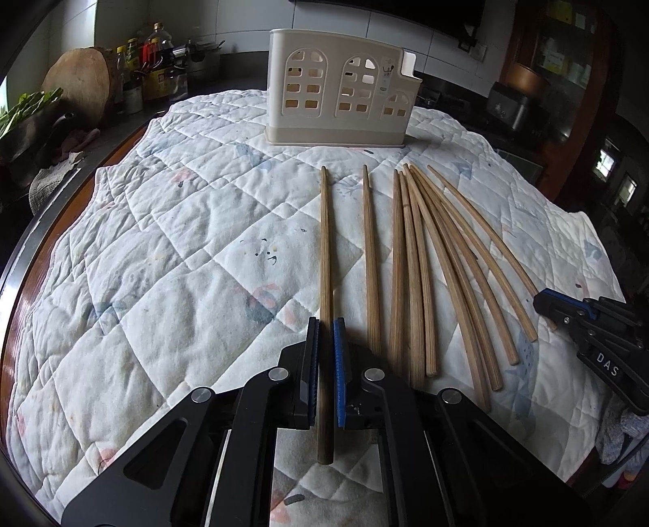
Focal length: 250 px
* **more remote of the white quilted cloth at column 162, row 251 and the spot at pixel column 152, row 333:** the white quilted cloth at column 162, row 251
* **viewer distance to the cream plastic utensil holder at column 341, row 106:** 0.25m
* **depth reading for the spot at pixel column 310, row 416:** 0.06m
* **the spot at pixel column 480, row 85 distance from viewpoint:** 0.95m
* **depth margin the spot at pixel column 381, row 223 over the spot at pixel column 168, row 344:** 0.08m
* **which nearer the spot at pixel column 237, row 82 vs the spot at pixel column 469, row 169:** the spot at pixel column 469, row 169
